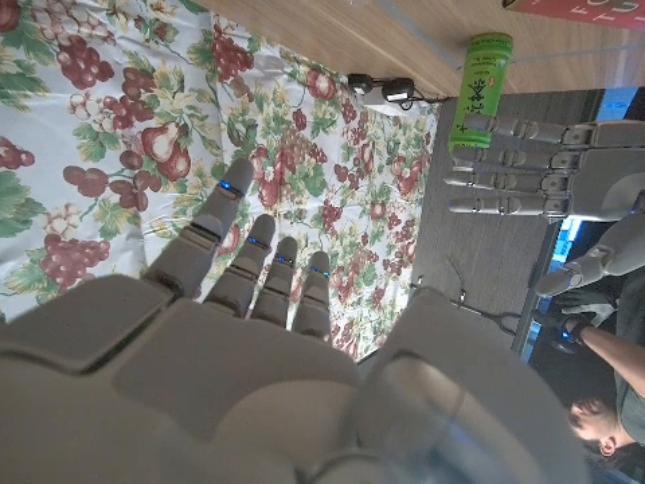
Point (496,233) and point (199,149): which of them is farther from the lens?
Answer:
Point (496,233)
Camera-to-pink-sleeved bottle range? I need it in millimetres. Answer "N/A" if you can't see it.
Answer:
N/A
